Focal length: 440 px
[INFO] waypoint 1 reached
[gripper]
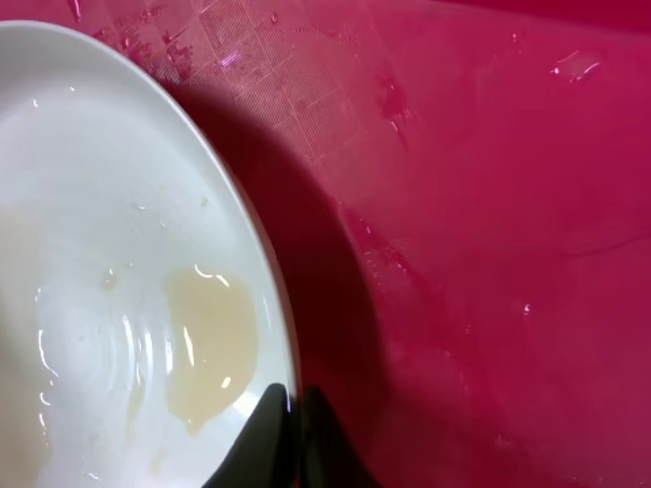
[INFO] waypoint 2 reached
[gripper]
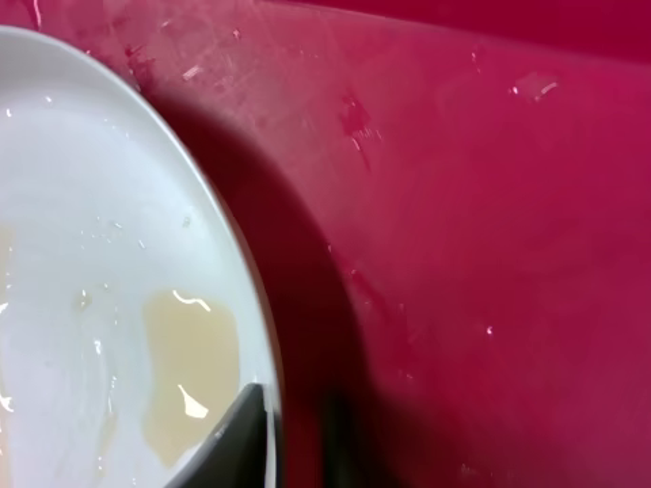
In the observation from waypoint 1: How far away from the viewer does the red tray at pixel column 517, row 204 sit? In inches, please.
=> Seen from the camera, the red tray at pixel column 517, row 204 lies at a depth of 3.6 in.
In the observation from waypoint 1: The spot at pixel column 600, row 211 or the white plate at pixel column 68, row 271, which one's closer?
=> Of the white plate at pixel column 68, row 271 and the spot at pixel column 600, row 211, nearest the camera position is the spot at pixel column 600, row 211.
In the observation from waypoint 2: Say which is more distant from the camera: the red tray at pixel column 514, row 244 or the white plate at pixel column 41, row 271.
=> Of the red tray at pixel column 514, row 244 and the white plate at pixel column 41, row 271, the more remote from the camera is the white plate.
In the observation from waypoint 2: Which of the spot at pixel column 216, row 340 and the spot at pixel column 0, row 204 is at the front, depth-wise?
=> Comparing the spot at pixel column 216, row 340 and the spot at pixel column 0, row 204, the smaller distance from the camera belongs to the spot at pixel column 216, row 340.
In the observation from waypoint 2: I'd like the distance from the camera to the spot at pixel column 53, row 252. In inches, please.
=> The z-distance from the camera to the spot at pixel column 53, row 252 is 4.8 in.
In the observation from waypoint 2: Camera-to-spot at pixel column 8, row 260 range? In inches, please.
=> The estimated depth of the spot at pixel column 8, row 260 from the camera is 5.1 in.
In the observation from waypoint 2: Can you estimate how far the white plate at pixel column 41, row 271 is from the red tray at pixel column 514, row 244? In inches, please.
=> The estimated distance from the white plate at pixel column 41, row 271 to the red tray at pixel column 514, row 244 is 5.0 in.
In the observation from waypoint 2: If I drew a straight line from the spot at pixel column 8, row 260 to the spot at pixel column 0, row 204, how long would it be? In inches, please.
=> As the crow flies, the spot at pixel column 8, row 260 to the spot at pixel column 0, row 204 is 0.7 in.
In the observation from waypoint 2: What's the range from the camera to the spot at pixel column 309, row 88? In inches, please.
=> The spot at pixel column 309, row 88 lies at roughly 3.9 in from the camera.
